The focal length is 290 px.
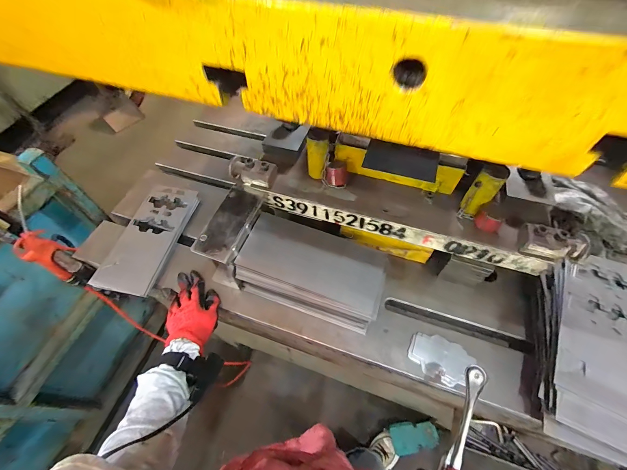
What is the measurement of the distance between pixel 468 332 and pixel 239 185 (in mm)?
550

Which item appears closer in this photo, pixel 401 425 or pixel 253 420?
pixel 401 425

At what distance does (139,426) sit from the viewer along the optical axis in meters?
0.378

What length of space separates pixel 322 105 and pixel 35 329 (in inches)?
45.74

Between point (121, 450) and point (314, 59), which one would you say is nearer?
point (314, 59)

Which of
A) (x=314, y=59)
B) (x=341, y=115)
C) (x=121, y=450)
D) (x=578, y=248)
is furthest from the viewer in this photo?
(x=578, y=248)

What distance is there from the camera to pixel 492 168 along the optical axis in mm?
462

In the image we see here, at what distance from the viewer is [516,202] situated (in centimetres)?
52.8

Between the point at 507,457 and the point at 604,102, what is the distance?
0.787 meters

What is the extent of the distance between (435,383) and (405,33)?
1.720 feet

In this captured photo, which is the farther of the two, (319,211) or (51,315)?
(51,315)

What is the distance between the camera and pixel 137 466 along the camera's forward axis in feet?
1.115

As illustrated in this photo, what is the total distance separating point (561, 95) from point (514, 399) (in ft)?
1.671

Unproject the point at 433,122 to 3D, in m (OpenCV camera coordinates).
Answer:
(0.091, -0.085, 0.219)

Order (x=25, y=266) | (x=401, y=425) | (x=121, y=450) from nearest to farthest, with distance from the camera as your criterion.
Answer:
(x=121, y=450)
(x=25, y=266)
(x=401, y=425)

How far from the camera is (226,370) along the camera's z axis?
132.6cm

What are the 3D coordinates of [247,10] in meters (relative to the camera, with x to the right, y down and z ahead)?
(-0.045, -0.154, 0.198)

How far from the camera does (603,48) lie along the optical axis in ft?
0.508

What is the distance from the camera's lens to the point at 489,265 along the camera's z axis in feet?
1.735

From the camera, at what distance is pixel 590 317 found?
49.5 cm

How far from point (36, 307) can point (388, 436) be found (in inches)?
50.96

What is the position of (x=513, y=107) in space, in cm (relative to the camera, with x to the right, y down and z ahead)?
(13.3, -8.5, 19.2)

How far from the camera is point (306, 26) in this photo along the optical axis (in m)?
0.194
